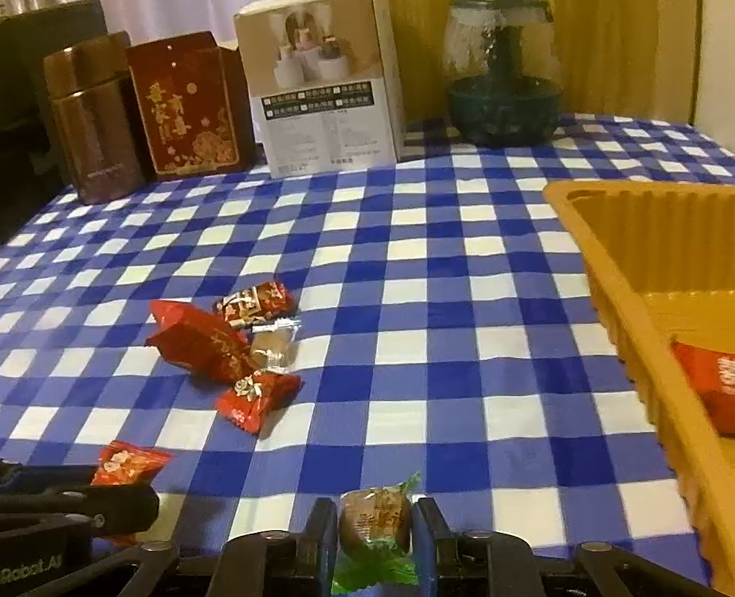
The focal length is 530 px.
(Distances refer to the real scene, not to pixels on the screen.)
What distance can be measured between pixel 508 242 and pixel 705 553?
0.258 m

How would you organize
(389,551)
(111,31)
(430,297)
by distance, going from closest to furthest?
(389,551)
(430,297)
(111,31)

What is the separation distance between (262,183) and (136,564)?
501 millimetres

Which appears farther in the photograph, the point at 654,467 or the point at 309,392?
the point at 309,392

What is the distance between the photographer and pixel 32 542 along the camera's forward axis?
10.4 cm

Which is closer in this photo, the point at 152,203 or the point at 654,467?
the point at 654,467

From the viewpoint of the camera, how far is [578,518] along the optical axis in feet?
0.615

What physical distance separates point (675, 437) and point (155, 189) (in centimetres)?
56.9

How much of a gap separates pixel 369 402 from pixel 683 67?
63.5 cm

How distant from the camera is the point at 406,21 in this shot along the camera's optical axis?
57.6 centimetres

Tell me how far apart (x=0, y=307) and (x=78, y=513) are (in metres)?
0.370

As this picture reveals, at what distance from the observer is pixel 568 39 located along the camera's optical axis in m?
0.578

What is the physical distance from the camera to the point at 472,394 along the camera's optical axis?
0.255 metres

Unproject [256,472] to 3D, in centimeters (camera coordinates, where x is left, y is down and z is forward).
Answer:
(5.1, 7.8, 23.2)

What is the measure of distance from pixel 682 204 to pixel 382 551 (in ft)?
0.910

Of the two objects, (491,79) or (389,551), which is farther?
(491,79)

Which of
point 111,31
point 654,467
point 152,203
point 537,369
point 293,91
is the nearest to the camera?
point 654,467

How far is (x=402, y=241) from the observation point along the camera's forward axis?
1.298 ft

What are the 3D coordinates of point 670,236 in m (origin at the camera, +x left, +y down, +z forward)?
(-0.184, -0.044, 0.292)

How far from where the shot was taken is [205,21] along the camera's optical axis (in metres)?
1.329

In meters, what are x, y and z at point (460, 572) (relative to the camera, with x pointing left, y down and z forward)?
(-0.017, 0.048, 0.085)

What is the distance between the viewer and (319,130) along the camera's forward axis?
51.9 cm

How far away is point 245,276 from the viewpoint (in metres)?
0.388
